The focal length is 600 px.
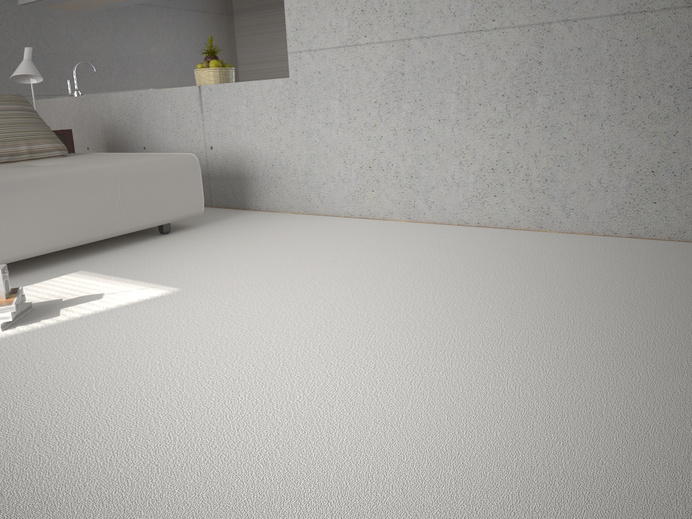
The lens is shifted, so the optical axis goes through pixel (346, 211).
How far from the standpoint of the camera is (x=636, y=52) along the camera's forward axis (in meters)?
3.11

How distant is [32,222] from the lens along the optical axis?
3191mm

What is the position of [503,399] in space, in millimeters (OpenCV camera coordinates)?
(428, 511, 1628)

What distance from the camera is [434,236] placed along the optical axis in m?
3.57

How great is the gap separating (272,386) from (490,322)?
85 cm

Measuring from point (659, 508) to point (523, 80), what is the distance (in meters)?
2.67

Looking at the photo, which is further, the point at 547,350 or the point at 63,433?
the point at 547,350

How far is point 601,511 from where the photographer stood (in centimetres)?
118

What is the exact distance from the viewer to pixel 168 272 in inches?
122

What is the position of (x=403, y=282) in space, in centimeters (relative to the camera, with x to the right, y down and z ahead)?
(26, 32, 271)

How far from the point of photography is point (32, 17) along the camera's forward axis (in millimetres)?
7099

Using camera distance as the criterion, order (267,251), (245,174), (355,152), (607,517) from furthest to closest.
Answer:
1. (245,174)
2. (355,152)
3. (267,251)
4. (607,517)

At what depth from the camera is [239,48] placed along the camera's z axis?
992 cm

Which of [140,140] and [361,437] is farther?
[140,140]

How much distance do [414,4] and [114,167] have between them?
6.90 ft

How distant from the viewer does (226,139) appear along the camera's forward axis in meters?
4.83

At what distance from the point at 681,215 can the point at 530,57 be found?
118cm

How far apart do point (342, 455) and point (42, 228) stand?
2.50 meters

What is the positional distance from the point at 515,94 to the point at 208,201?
275 centimetres

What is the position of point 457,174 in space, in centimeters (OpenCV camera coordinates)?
(71, -24, 378)

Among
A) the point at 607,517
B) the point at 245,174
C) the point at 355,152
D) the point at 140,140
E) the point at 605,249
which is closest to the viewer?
the point at 607,517

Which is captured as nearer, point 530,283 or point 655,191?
point 530,283

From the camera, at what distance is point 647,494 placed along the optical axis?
122 centimetres
